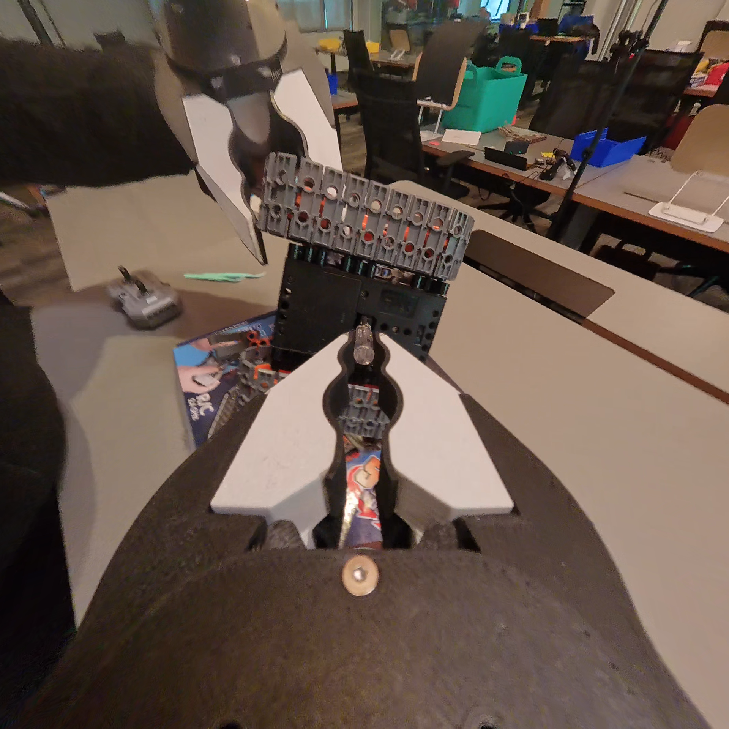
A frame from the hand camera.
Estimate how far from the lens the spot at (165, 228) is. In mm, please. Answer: Relative to the camera, the spot at (165, 228) sits at a depth of 882 millimetres.
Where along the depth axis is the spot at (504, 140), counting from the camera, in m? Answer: The distance between the lens and the spot at (504, 140) is 1.87 metres.
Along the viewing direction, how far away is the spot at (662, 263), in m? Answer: The camera sees the spot at (662, 263) at a depth of 2.08 metres.
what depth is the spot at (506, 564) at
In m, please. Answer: From the lens, the spot at (506, 564) is about 0.05 metres away.
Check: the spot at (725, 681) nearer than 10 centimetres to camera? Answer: no
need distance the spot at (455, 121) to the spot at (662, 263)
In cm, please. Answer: The direct distance between the spot at (455, 121) and the spot at (662, 263) works out to 169 centimetres.
